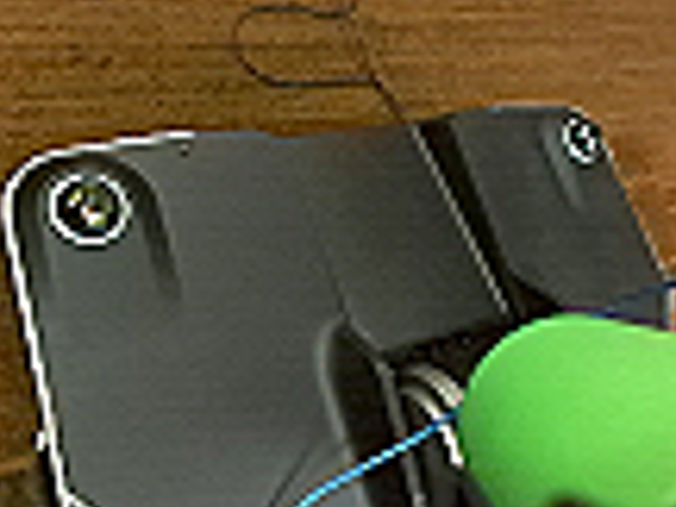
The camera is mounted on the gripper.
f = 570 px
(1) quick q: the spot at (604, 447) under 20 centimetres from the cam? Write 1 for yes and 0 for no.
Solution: 1
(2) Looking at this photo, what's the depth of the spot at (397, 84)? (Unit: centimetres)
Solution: around 78.7 centimetres
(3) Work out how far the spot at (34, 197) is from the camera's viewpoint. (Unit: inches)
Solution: around 17.0 inches
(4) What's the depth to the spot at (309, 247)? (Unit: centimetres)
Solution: around 48.8 centimetres
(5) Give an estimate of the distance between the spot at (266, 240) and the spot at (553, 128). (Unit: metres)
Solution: around 0.393 metres
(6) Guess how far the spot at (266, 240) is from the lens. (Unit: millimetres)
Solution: around 480 millimetres
